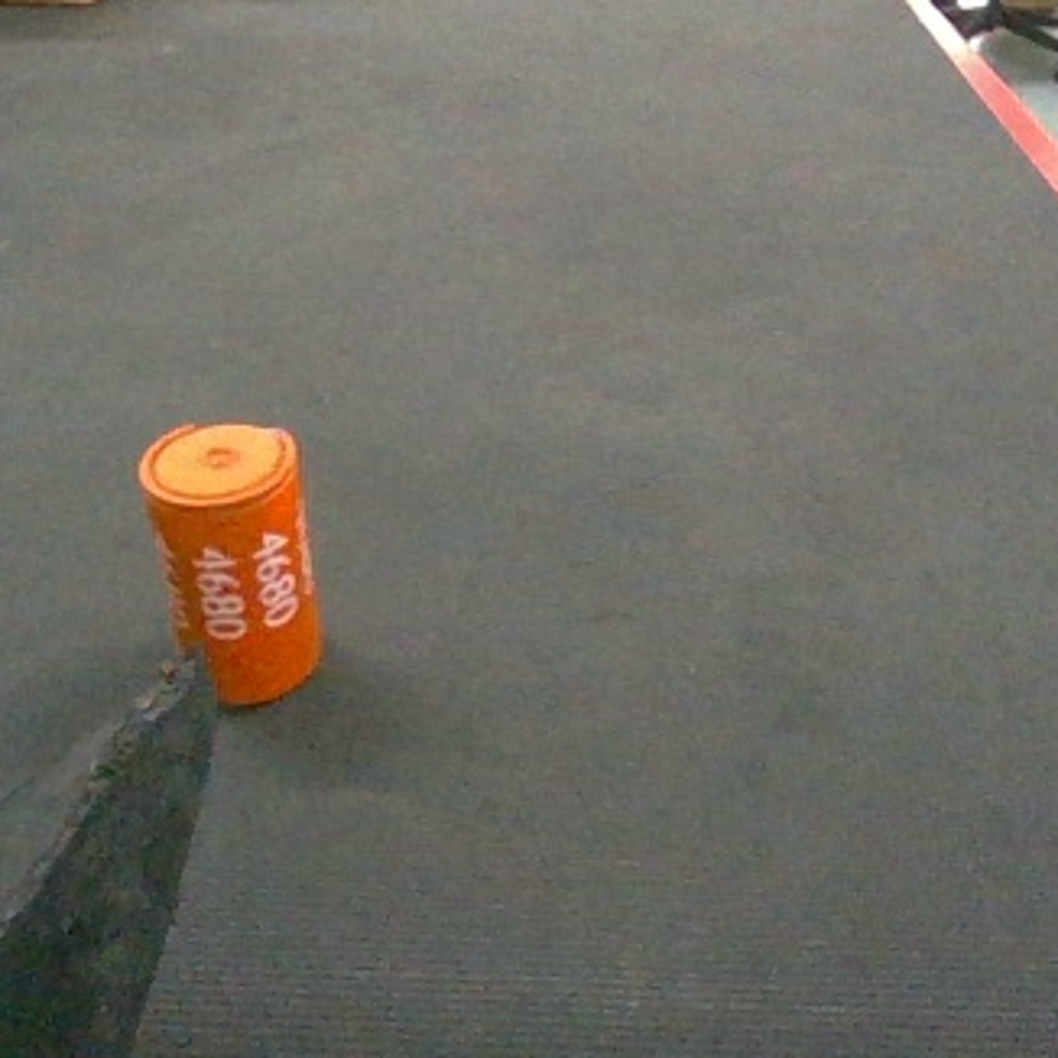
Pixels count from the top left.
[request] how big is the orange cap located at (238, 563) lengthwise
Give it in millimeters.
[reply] 88
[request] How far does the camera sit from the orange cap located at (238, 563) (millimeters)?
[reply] 376
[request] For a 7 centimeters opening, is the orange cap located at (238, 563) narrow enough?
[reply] Yes
